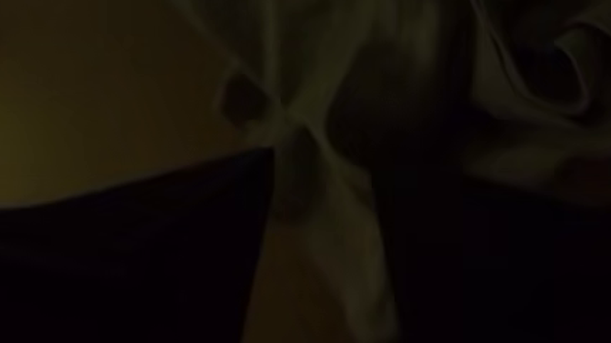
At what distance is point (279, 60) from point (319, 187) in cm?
6.4

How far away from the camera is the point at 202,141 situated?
0.273m

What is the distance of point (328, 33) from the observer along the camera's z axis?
216 millimetres

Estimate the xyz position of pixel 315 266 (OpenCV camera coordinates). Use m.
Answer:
(0.005, 0.048, 0.240)

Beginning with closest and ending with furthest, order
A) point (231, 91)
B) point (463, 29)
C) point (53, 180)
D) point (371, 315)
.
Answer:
point (463, 29), point (371, 315), point (231, 91), point (53, 180)

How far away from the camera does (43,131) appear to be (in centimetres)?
33.7

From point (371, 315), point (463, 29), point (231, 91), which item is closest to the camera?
point (463, 29)

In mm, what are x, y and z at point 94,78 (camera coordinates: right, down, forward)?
(-148, -58, 318)

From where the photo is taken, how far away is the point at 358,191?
0.717ft

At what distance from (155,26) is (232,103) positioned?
92 mm

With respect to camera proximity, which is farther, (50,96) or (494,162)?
(50,96)

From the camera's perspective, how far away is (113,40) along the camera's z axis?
315 millimetres

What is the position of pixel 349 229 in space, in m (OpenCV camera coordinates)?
(0.020, 0.027, 0.224)

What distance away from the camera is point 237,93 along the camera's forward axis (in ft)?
0.833

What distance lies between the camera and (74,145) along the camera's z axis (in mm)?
319

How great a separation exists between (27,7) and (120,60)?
0.154 metres

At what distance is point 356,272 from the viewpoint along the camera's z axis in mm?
224

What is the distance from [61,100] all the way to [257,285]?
20.4 centimetres

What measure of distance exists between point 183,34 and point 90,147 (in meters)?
0.102

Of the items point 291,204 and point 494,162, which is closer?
point 494,162

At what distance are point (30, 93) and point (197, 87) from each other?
0.175 metres

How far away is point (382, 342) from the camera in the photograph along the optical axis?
22.1 cm
